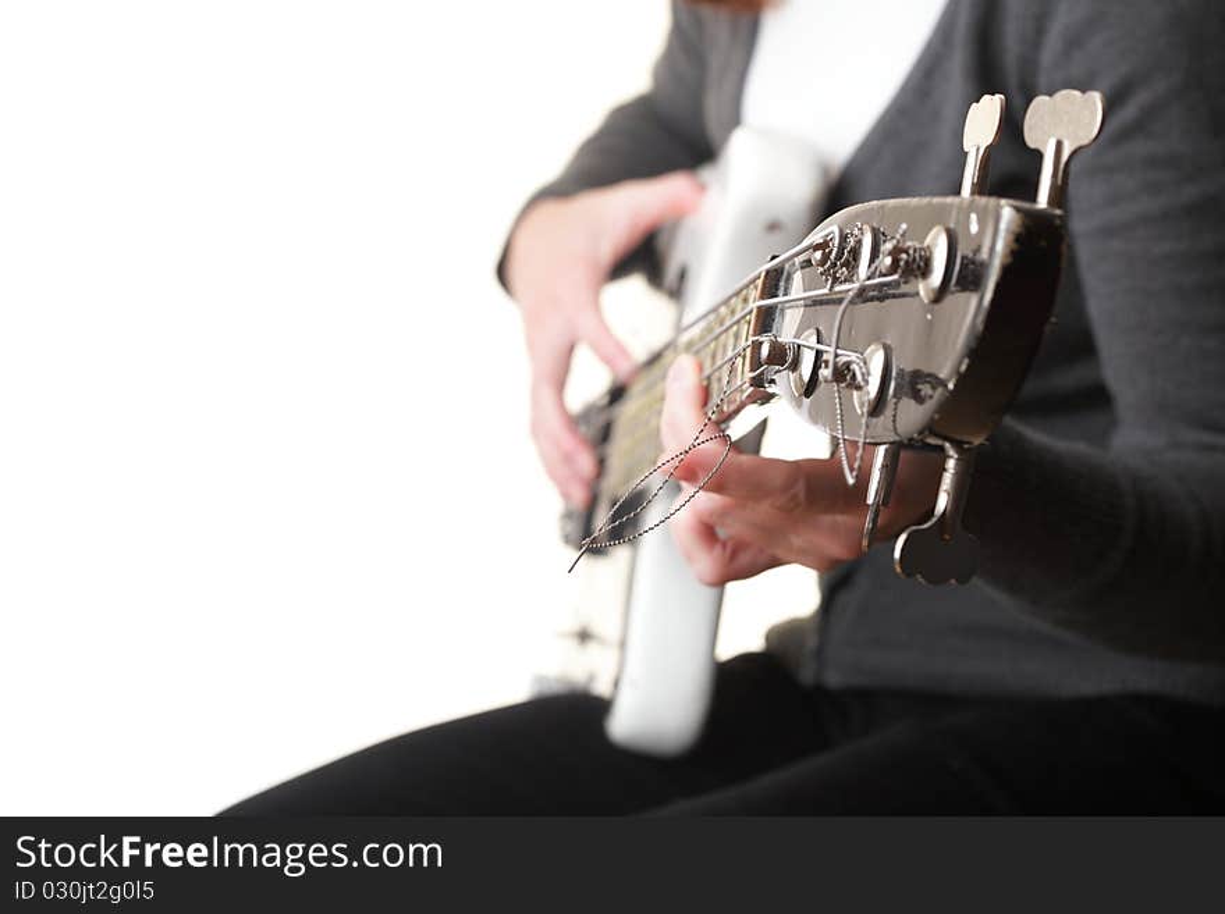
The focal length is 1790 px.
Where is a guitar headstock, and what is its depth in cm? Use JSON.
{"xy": [927, 316], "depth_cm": 62.8}
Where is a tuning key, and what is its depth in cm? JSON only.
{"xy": [943, 530], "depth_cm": 67.9}
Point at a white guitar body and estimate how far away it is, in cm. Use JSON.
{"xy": [660, 578], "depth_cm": 117.8}
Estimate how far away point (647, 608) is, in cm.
118.2
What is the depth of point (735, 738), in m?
1.233
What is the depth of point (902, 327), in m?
0.643
